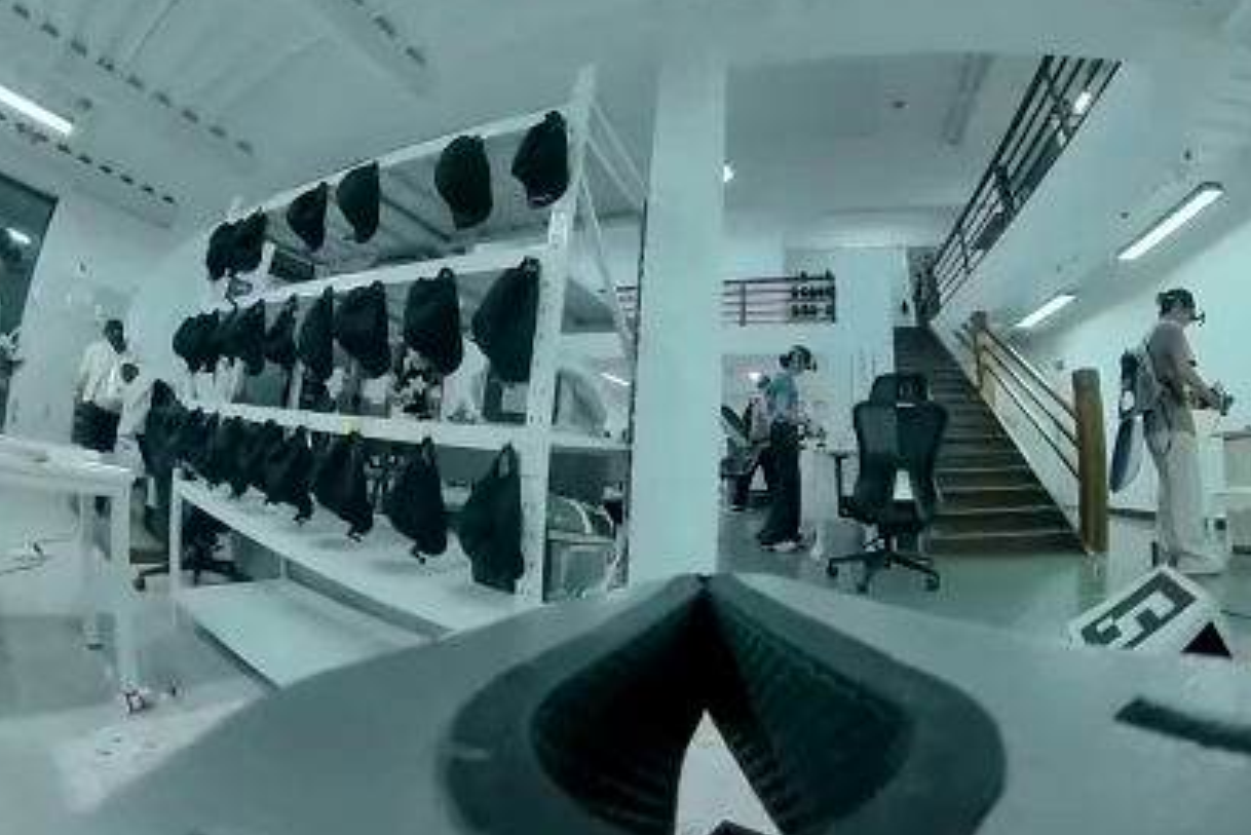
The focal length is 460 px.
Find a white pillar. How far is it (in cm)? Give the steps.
Location: (682, 321)
Endpoints: (638, 315), (718, 317)
Apparent size = sqrt((718 - 638)**2 + (317 - 315)**2) = 80 px
Actual size ~ 25.7 cm
Depth = focal length * actual size / apparent size = 460 * 25.7 / 80 = 147.8 cm
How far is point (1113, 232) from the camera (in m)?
3.366
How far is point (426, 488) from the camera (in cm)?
94.2
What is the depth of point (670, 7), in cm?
182.7
